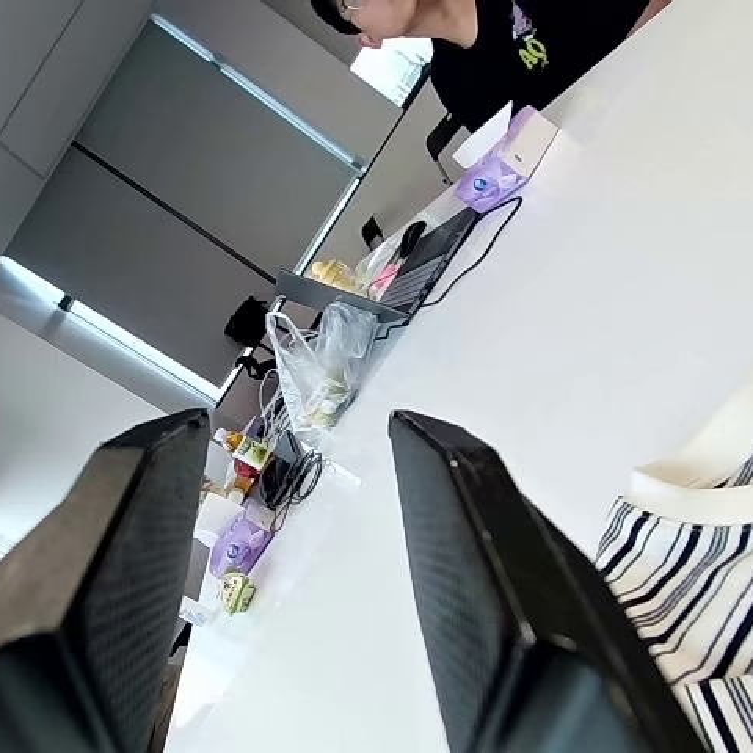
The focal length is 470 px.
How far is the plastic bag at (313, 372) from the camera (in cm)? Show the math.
True size ≈ 16.5 cm
Opposite edges: (280, 378), (366, 364)
Size in the image = √((366 − 280)² + (378 − 364)²) = 87 px
Distance = focal length × true size / size in the image = 470 × 16.5 / 87 = 89.1 cm
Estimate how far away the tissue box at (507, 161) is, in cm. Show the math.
True size ≈ 6.4 cm
Opposite edges: (493, 149), (528, 179)
Size in the image = √((528 − 493)² + (179 − 149)²) = 46 px
Distance = focal length × true size / size in the image = 470 × 6.4 / 46 = 65.4 cm
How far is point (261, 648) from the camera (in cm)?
58.2
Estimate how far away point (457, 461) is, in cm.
7.1
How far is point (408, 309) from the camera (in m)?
0.824
